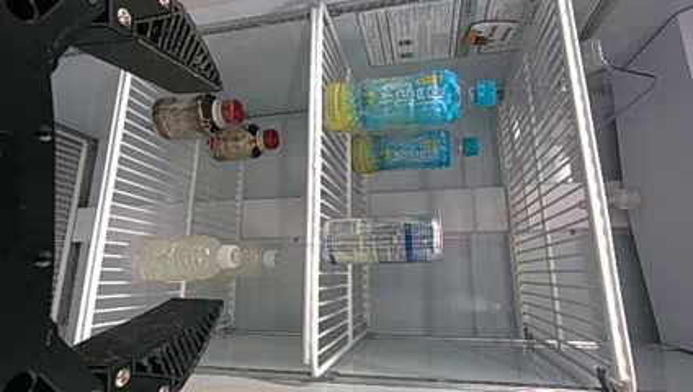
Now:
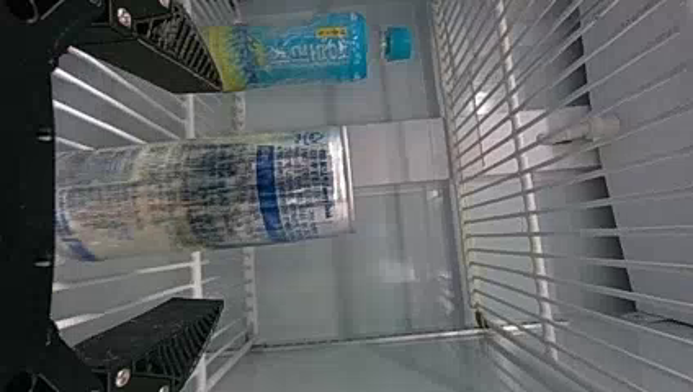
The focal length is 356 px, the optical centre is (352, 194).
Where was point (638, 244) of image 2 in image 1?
[658, 288]
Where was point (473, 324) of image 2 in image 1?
[522, 336]
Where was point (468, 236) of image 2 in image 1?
[520, 272]
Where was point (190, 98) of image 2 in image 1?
[349, 181]
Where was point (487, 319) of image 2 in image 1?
[532, 333]
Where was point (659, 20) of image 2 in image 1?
[661, 129]
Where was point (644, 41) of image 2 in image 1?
[653, 142]
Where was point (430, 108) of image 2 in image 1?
[495, 180]
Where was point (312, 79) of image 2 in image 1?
[416, 168]
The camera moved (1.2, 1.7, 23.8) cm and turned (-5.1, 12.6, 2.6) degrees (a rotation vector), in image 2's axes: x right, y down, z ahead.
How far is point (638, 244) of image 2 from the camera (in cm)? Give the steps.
Same point in image 1: (658, 288)
Lens distortion: small
Corrected for the turn = (658, 288) rotated by (5.1, -12.6, -2.6) degrees = (541, 234)
Parallax in x = 541 - 638 = -97 px
Pixels from centre = 541 - 352 = 189 px
Depth = (focal length * move right - pixels from centre * move ahead) / parallax = (356 * 1.2 - 189 * 23.8) / (-97) = (427.2 - 4498.2) / (-97) = -4071 / (-97) = 42.0 cm
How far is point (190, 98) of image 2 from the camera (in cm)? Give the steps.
Same point in image 1: (349, 181)
Lens distortion: small
Corrected for the turn = (349, 181) rotated by (5.1, -12.6, -2.6) degrees = (268, 150)
Parallax in x = 268 - 190 = 78 px
Pixels from centre = 268 - 352 = -84 px
Depth = (focal length * move right - pixels from centre * move ahead) / parallax = (356 * 1.2 - (-84) * 23.8) / 78 = (427.2 - (-1999.2)) / 78 = 2426.4 / 78 = 31.1 cm
